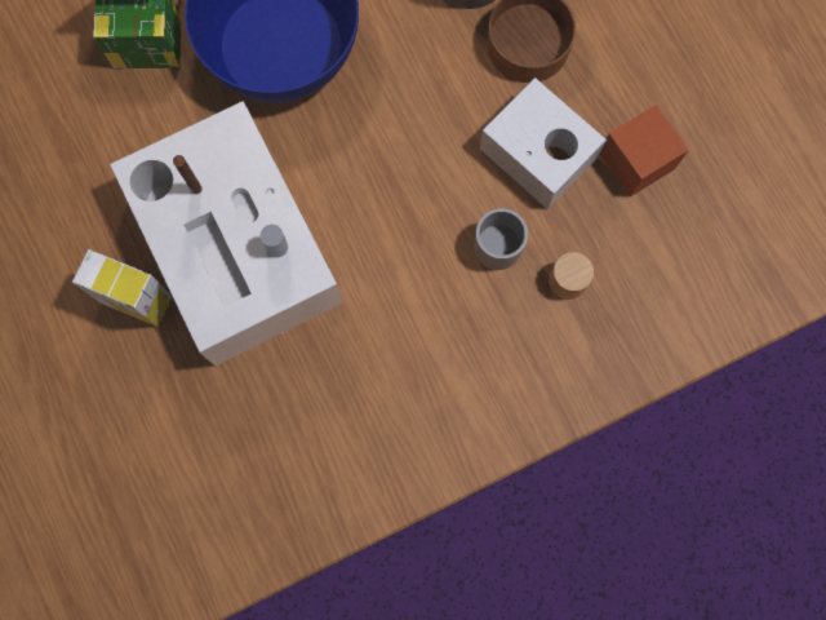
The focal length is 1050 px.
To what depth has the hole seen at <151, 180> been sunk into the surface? 2.2 inches.
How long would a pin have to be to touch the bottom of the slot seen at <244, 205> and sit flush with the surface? 0.5 inches.
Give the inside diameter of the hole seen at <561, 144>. 1.1 inches.
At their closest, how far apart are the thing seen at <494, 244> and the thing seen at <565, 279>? 1.1 inches.
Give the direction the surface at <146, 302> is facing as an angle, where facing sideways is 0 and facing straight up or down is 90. 0 degrees.
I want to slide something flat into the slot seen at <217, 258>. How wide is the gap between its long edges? 0.9 inches.
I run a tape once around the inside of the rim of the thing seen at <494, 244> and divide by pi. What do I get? 1.4 inches.
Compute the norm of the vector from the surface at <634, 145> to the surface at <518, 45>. 5.6 inches.
